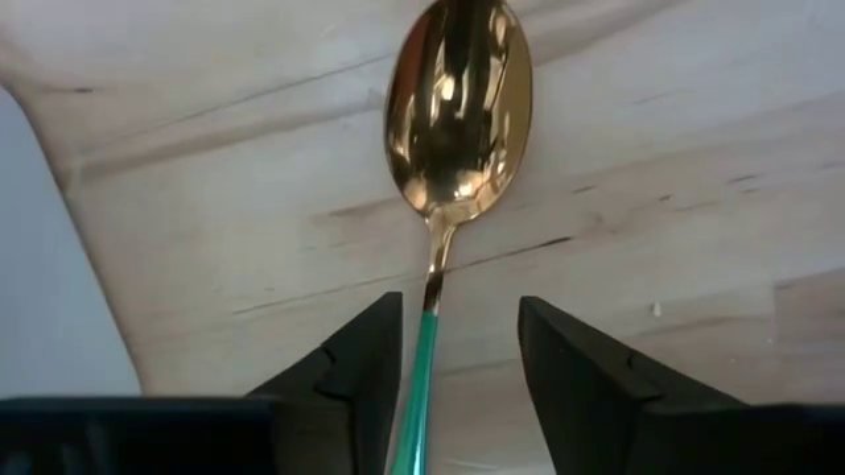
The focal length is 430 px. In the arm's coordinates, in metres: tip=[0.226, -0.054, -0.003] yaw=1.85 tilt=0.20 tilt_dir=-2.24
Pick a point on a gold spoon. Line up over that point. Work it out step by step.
Gold spoon: pixel (456, 106)
Spot straight below the gripper: (465, 297)
Error right in the image: about -0.003 m
Error up in the image: about 0.051 m
Image right, in the arm's axes = (cos(yaw), sin(yaw)) = (cos(1.85), sin(1.85)) = (-0.276, 0.961)
Image up, in the arm's axes = (-sin(yaw), cos(yaw)) = (-0.961, -0.276)
Move = error right * image right + error up * image up = -0.003 * (-0.276, 0.961) + 0.051 * (-0.961, -0.276) = (-0.048, -0.017) m
Target = tip + move = (0.226, -0.054) + (-0.048, -0.017) = (0.178, -0.071) m
Distance to move = sqrt((-0.048)^2 + (-0.017)^2) = 0.051 m
Lined up already (within 0.02 m)? 0.051 >= 0.02, so no
